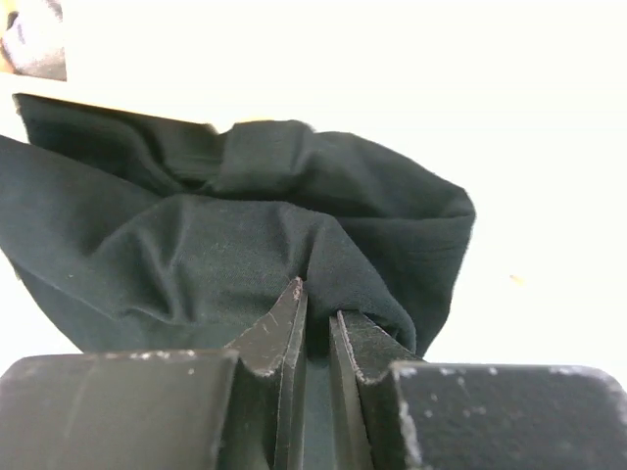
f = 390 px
Question: distance camera the point at (33, 251)
Answer: 17.1 cm

Question: what's the real distance the dark cloth at (196, 245) to the point at (532, 194)
Answer: 13.9 cm

Question: does the point at (383, 379) sit further than 2 cm away from the lens
Answer: Yes

Question: The point at (520, 405) and the point at (371, 42): which one is nearer to the camera?
Answer: The point at (520, 405)

Question: How far is the point at (520, 405) away from the point at (173, 200)?
Answer: 16.0 cm

